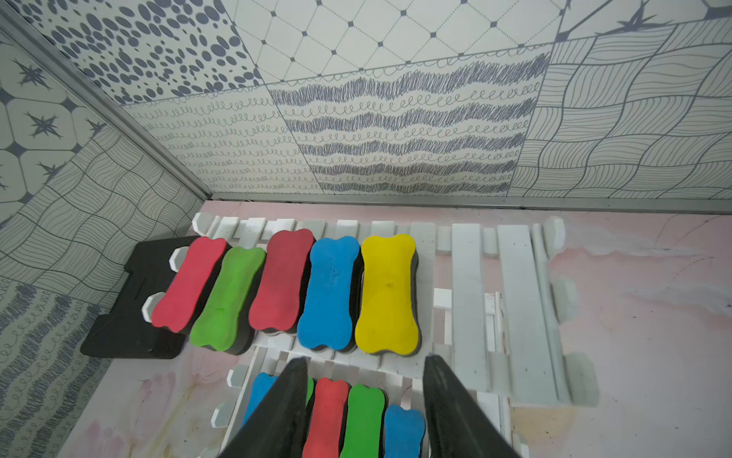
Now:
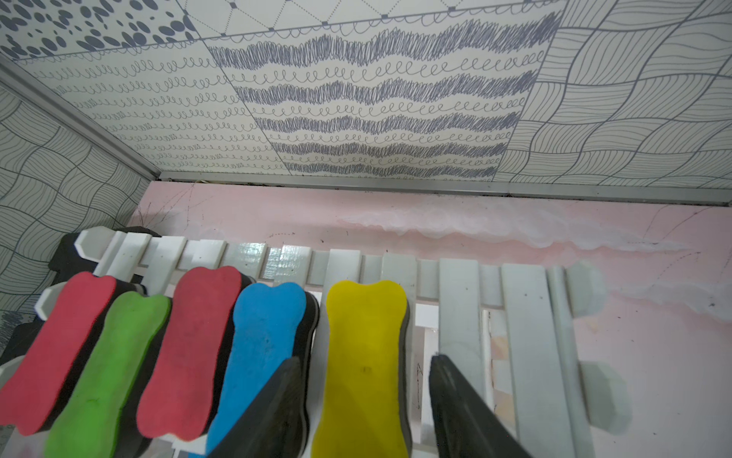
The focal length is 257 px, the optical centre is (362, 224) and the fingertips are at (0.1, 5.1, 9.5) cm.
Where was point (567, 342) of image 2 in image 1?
[543, 271]
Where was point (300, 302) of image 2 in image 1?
[355, 248]
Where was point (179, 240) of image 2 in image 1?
[262, 220]
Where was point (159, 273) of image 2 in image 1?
[249, 242]
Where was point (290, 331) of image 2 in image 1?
[349, 264]
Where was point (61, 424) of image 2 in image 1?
[199, 323]
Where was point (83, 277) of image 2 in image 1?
[202, 240]
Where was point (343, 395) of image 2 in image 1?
[375, 299]
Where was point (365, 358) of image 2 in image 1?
[388, 278]
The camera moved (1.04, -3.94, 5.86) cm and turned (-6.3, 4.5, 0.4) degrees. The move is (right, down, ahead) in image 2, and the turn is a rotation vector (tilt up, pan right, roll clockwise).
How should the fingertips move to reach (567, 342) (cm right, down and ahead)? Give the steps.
Match in image 1: (543, 271)
Lens distortion: small
Corrected for the turn = (543, 271) rotated by (6.3, -4.5, -0.4) degrees = (512, 240)
Parallax in y = 240 - 342 = -102 px
Pixels from centre = 240 - 224 = 16 px
Depth = (focal length * move down - pixels from centre * move ahead) / parallax = (257 * (-3.94) - 16 * 5.86) / (-102) = (-1012.58 - 93.76) / (-102) = -1106.34 / (-102) = 10.8 cm
Right of the camera ≈ 8.7 cm
Down from the camera ≈ 4.6 cm
From the fingertips = (right, down, depth) - fingertips = (8.7, 4.6, 10.8) - (0.1, 5.1, 9.5) = (8.6, -0.5, 1.3) cm
Between the fingers? no
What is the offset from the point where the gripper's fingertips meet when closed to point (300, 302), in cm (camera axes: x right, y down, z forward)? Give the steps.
Match in image 1: (355, 248)
Lens distortion: small
Corrected for the turn = (355, 248) rotated by (6.3, -4.5, -0.4) degrees = (335, 220)
Parallax in y = 220 - 302 = -82 px
Pixels from centre = 220 - 224 = -4 px
Depth = (focal length * move down - pixels from centre * move ahead) / parallax = (257 * (-3.94) - (-4) * 5.86) / (-82) = (-1012.58 - (-23.44)) / (-82) = -989.14 / (-82) = 12.1 cm
Right of the camera ≈ -2.9 cm
Down from the camera ≈ 3.4 cm
From the fingertips = (right, down, depth) - fingertips = (-2.9, 3.4, 12.1) - (0.1, 5.1, 9.5) = (-3.0, -1.7, 2.6) cm
Between the fingers? no
